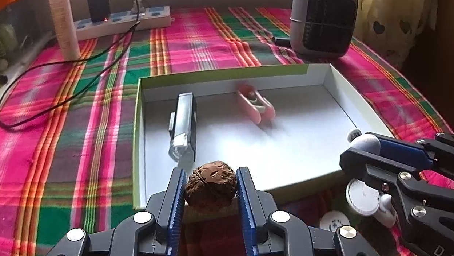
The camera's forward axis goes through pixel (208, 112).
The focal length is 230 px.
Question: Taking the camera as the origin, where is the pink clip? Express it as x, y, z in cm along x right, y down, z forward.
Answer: 4.7, -1.0, 22.9

